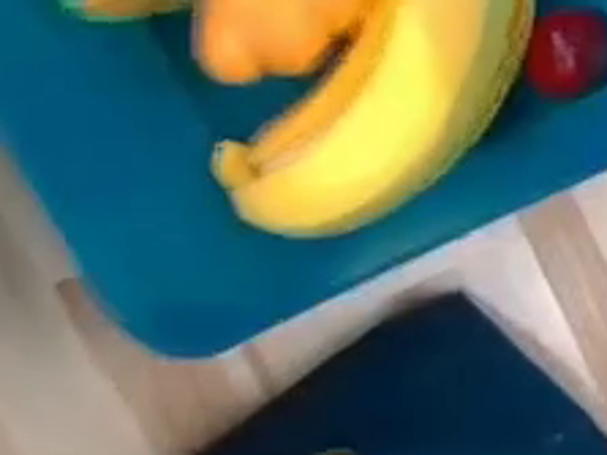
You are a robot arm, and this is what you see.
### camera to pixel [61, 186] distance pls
7.6 inches

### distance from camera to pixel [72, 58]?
8.6 inches

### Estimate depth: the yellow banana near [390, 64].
7.7 inches

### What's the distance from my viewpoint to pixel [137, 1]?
8.5 inches

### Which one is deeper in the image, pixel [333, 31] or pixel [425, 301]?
pixel [425, 301]

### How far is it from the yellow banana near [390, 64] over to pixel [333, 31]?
0.6 inches

